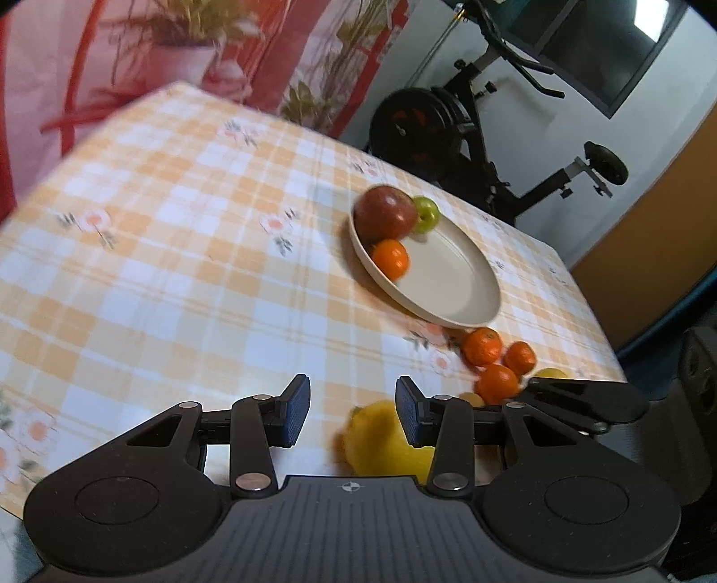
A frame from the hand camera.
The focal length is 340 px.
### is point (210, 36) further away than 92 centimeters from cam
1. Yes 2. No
2

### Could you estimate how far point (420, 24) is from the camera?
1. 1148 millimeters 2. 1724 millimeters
1

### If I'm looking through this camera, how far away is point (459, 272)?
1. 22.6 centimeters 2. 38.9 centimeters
2

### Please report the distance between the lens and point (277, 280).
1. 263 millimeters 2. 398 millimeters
1

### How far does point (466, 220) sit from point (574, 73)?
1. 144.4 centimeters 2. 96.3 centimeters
1

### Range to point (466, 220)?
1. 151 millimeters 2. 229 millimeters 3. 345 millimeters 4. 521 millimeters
4

